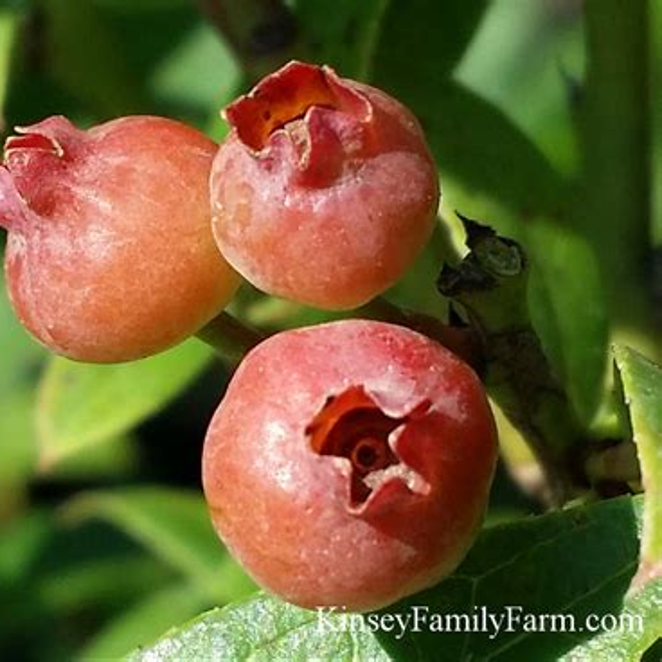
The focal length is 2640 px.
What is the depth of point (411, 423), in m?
0.107
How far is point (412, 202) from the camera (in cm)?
11.2
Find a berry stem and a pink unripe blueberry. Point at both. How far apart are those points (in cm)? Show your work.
Berry stem: pixel (517, 355), depth ≈ 12.2 cm
Pink unripe blueberry: pixel (348, 465), depth ≈ 10.6 cm
Offset across the image ≈ 0.9 cm
Depth offset = 12.2 − 10.6 = 1.6 cm
Straight-line distance = √(offset across the image² + depth offset²) = √(0.9² + 1.6²) = 1.8 cm
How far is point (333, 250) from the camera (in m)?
0.111
